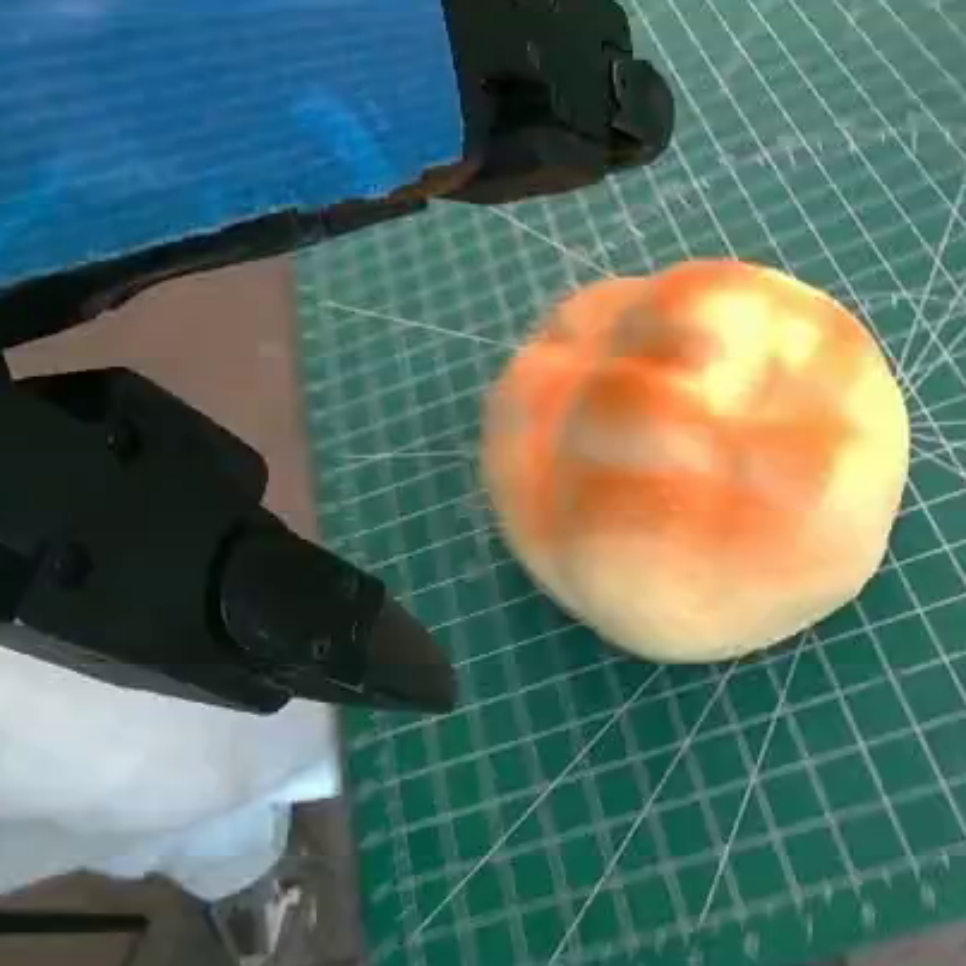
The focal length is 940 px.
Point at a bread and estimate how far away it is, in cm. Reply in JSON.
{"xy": [693, 451], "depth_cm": 14.0}
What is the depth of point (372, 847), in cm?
17.4
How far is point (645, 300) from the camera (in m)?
0.157
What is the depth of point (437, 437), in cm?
21.5
